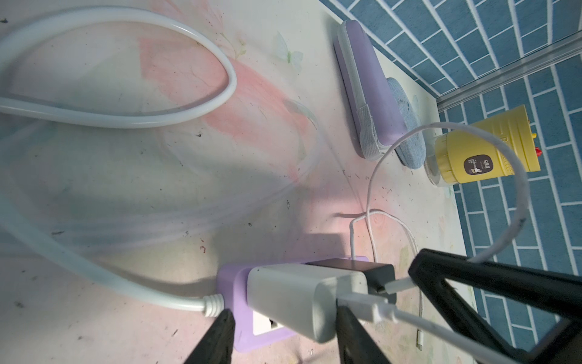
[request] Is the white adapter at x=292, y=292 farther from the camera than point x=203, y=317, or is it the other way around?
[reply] Point x=203, y=317
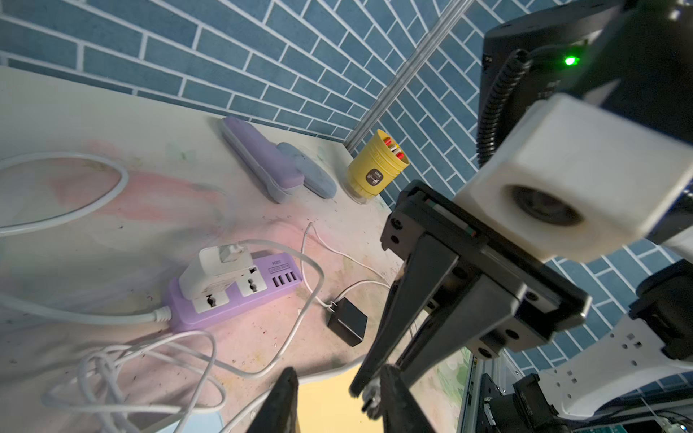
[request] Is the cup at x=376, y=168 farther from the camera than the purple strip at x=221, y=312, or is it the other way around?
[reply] The cup
